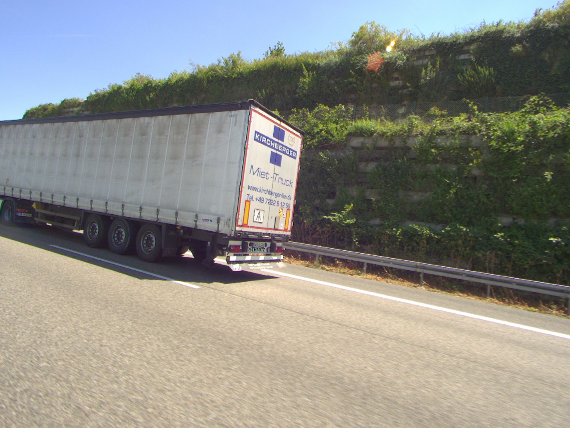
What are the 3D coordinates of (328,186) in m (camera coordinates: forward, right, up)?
(17.42, 2.14, 1.28)

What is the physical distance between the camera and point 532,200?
12.9 meters

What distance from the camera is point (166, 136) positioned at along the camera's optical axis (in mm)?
9297

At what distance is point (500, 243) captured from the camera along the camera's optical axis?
12792 mm

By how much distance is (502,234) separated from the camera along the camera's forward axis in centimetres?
1207

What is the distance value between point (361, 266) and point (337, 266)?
1134 mm

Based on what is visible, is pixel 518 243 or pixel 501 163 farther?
pixel 501 163

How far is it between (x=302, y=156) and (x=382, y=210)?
8.35 m

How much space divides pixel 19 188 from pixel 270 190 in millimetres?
11303

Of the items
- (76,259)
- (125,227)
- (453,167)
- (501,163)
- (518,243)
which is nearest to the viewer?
(76,259)

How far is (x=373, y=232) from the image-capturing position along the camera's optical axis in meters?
15.1

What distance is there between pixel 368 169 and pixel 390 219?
271 cm

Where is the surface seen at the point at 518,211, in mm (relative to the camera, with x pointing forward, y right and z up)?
(12970, 8615, 89)

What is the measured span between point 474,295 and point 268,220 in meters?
8.82

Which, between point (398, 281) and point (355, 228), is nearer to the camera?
point (398, 281)

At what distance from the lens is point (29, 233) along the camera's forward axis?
41.4 feet

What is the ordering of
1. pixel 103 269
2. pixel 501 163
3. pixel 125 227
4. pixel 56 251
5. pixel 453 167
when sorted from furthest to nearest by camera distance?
pixel 453 167
pixel 501 163
pixel 125 227
pixel 56 251
pixel 103 269

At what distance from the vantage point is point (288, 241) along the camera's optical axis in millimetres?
8322

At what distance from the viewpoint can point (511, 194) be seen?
13433mm

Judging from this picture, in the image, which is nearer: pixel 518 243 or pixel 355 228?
pixel 518 243

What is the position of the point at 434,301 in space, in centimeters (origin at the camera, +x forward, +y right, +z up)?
(923, 393, -223)

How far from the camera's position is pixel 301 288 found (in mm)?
8747

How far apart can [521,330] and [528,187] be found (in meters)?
7.97
